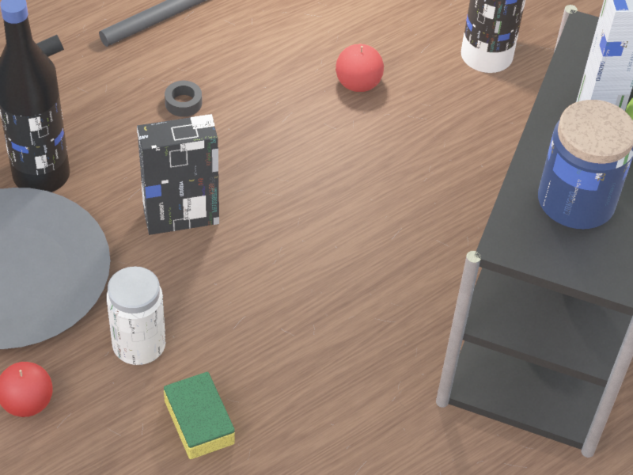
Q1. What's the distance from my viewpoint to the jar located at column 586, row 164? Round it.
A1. 1.4 m

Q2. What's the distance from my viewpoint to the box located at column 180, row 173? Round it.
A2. 1.8 m

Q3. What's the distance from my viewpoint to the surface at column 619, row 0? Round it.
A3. 1.4 m

